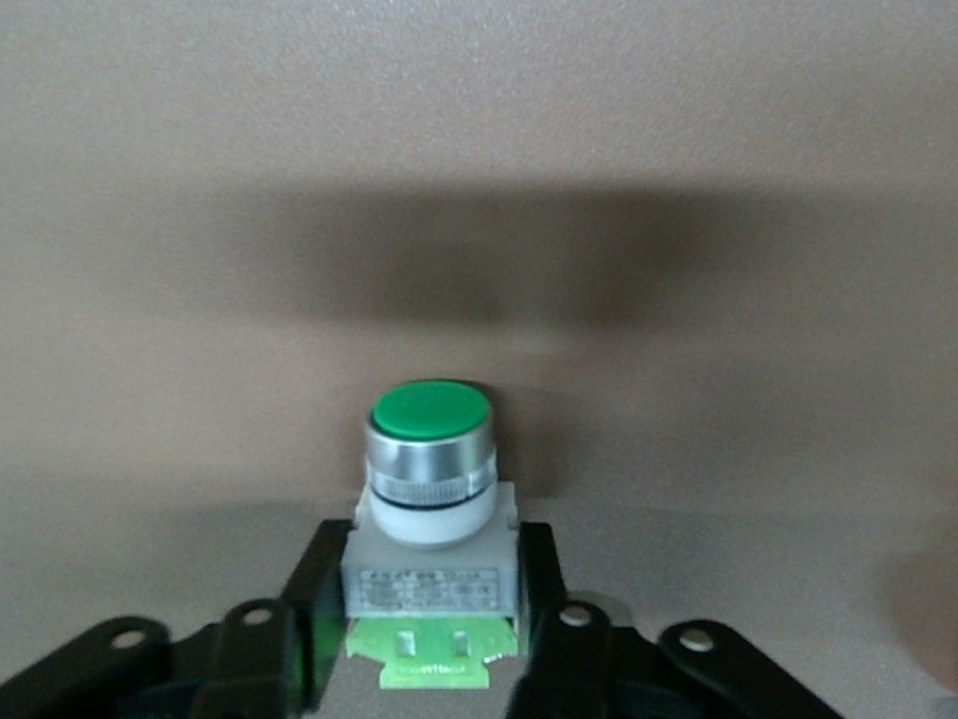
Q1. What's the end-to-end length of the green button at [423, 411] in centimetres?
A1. 2.4cm.

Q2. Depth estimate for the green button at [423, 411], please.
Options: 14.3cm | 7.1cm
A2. 14.3cm

